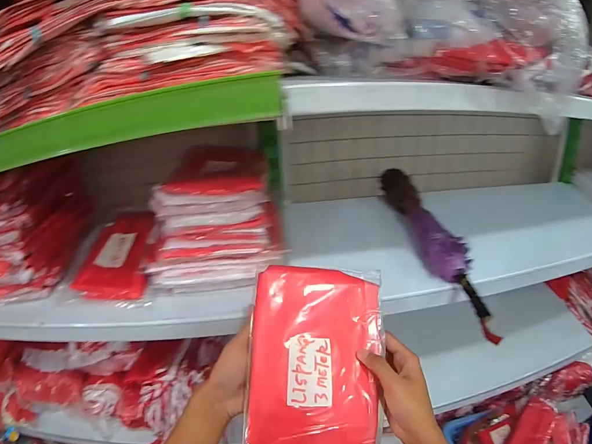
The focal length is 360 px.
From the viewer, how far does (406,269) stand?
55.5 cm

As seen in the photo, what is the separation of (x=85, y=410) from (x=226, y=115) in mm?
736

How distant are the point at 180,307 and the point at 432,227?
1.438ft

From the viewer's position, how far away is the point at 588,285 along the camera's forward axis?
2.905 ft

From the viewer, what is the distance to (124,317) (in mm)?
485

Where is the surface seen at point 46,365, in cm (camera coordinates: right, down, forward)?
(-58.6, 34.0, 64.0)

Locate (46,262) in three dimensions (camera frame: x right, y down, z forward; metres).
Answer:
(-0.454, 0.074, 0.532)

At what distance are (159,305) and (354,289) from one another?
0.302 meters

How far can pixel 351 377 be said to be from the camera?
0.363 metres

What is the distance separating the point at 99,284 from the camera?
0.528 m

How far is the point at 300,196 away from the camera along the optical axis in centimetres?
81.2

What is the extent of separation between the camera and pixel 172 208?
19.26 inches

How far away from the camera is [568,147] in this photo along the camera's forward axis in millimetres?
839

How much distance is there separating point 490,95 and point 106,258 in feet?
2.107

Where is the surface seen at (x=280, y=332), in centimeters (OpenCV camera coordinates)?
(-1.6, 12.1, 37.9)

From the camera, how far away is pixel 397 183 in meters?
0.746

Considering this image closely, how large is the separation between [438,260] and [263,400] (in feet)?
1.143

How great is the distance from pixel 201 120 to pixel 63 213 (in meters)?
0.441
